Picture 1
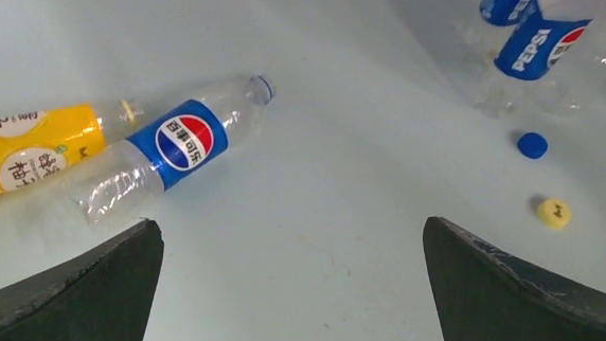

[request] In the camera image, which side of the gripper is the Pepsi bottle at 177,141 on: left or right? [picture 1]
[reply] left
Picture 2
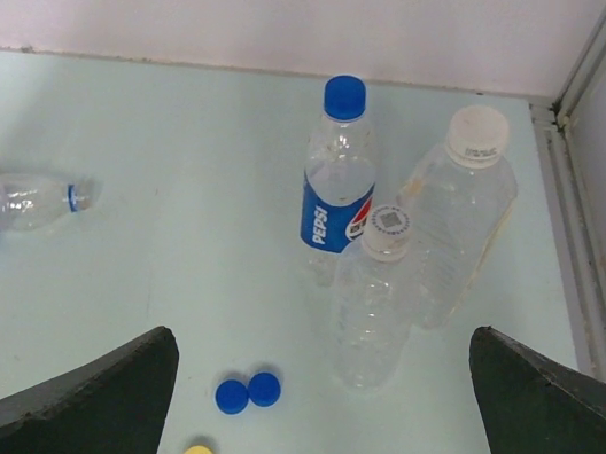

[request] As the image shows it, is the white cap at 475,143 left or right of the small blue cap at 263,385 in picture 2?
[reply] right
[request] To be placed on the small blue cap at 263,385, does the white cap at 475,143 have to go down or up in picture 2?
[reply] down
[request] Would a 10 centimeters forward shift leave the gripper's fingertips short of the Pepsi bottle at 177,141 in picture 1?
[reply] Yep.
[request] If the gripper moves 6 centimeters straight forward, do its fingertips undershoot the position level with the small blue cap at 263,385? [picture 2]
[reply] Yep.
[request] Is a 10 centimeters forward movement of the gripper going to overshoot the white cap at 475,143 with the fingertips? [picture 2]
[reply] Nope.
